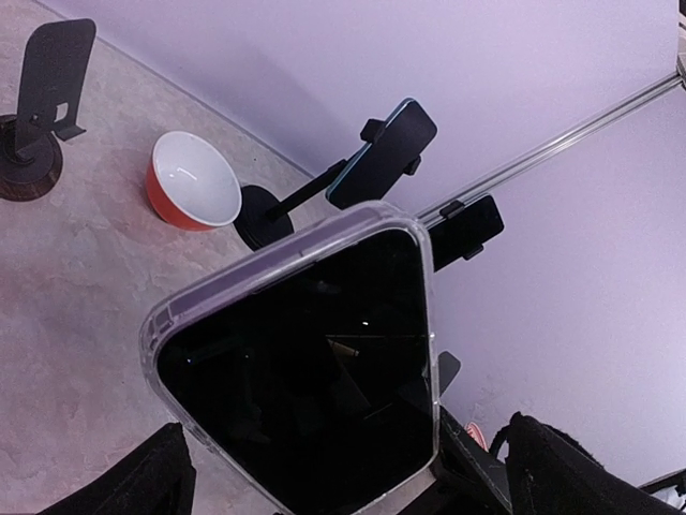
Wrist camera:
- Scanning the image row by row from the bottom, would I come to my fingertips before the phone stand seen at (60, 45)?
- Yes.
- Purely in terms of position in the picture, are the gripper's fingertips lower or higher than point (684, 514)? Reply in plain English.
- The gripper's fingertips are higher in the picture.
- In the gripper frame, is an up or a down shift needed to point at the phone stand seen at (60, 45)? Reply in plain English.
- In the tool frame, the vertical direction toward the phone stand seen at (60, 45) is up.
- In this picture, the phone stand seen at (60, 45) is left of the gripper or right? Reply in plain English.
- Horizontally, the phone stand seen at (60, 45) is offset from the gripper to the left.
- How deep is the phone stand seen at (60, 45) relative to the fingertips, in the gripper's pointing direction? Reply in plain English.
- Moving straight along its axis, the tool tip reaches the level of the phone stand seen at (60, 45) after 16.6 centimeters.
